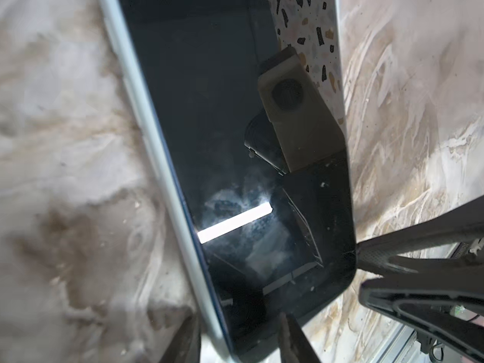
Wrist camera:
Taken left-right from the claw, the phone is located 6 mm right.
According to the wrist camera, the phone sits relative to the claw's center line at 54 mm up.
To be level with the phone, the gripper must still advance 22 mm.
